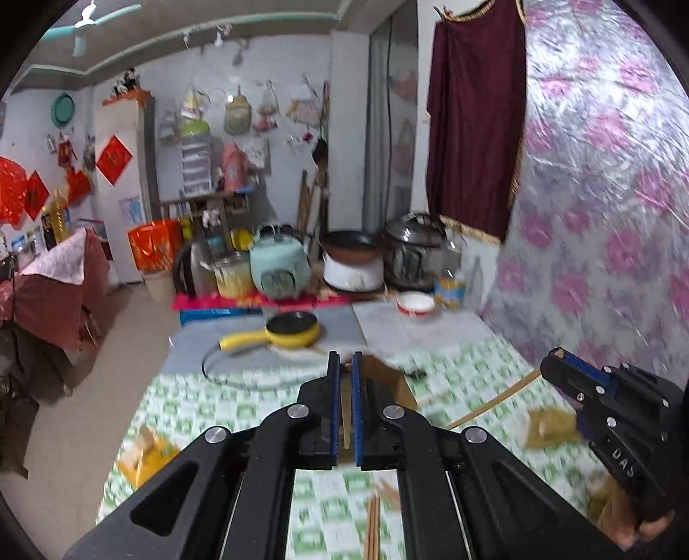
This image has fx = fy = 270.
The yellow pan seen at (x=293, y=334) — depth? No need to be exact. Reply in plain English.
Its depth is about 68 centimetres.

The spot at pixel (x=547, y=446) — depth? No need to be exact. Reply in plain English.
Its depth is about 32 centimetres.

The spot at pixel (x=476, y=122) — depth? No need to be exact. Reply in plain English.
Its depth is about 71 centimetres.

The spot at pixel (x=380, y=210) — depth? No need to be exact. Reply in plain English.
Its depth is about 233 centimetres.

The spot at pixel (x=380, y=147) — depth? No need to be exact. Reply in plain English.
Its depth is about 205 centimetres.

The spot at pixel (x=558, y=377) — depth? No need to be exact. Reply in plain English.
Its depth is about 12 centimetres.

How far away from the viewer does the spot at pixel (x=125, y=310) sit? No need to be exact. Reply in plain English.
Roughly 159 centimetres.

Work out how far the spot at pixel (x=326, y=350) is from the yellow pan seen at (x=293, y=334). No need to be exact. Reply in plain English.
Around 10 centimetres.

